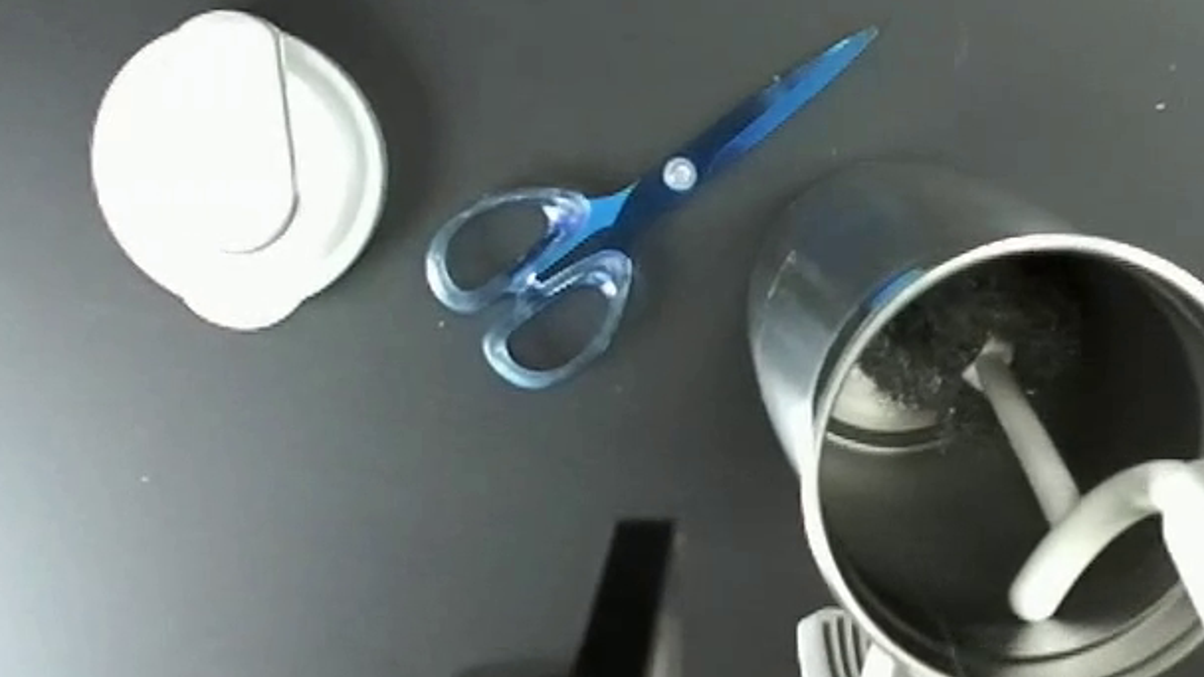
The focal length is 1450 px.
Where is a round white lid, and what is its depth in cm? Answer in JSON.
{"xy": [236, 139], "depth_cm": 44.5}
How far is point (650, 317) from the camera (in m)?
0.48
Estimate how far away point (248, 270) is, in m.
0.46
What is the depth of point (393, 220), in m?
0.47
